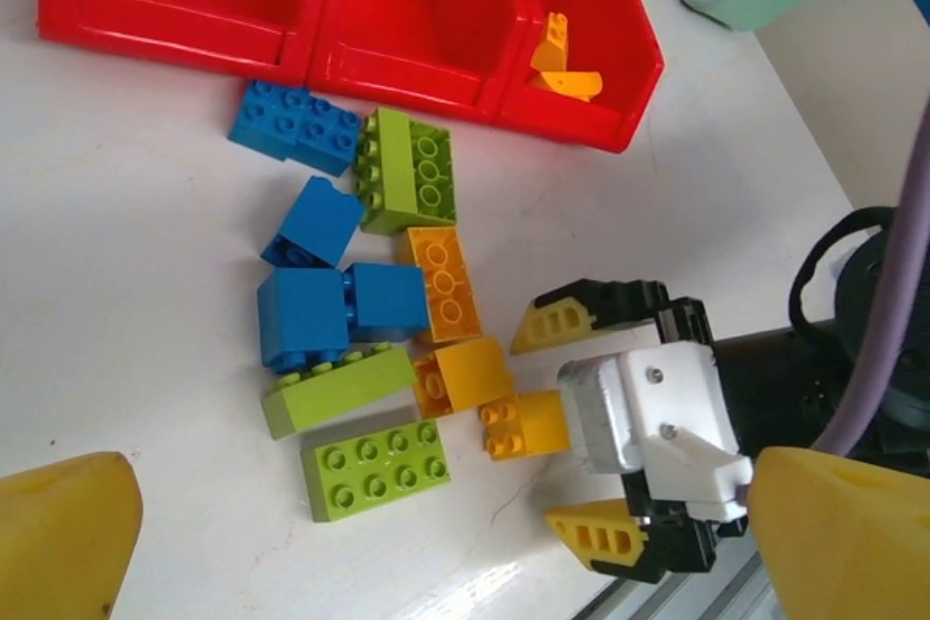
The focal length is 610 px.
To nest the small yellow block @ x=527, y=422 onto the blue brick @ x=315, y=232, which horizontal direction must the small yellow block @ x=527, y=422 move as the camera sees it: left or right?
Options: left | right
-> left
Is pulling the lime brick @ x=357, y=474 to the right in the photo a way to move it away from the small yellow block @ x=527, y=422?
Options: no | yes
-> no
Sorting the small yellow block @ x=527, y=422 and the blue brick @ x=315, y=232 by pixel row counted from the top, smallest first, which ends up first in the list: the blue brick @ x=315, y=232 or the small yellow block @ x=527, y=422?
Options: the small yellow block | the blue brick
-> the blue brick
If the picture were mirrored top-to-bottom, would the blue brick @ x=315, y=232 then sit nearer the bottom edge than the lime brick @ x=357, y=474?
Options: yes | no
-> yes
